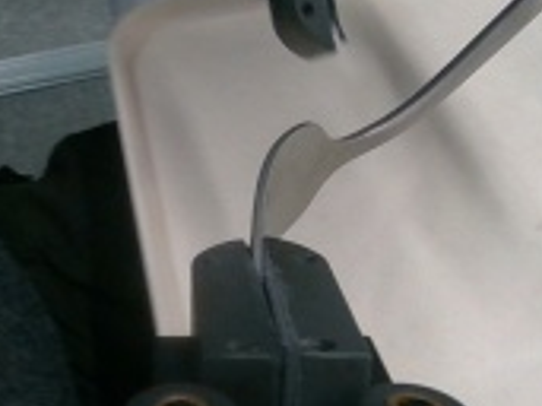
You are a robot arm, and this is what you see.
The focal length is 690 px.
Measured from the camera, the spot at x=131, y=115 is 27.5 cm away.
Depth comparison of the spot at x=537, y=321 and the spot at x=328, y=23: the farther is the spot at x=537, y=321.
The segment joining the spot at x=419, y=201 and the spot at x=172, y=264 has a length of 9.0 cm.
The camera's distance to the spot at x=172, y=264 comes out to 23.6 cm.
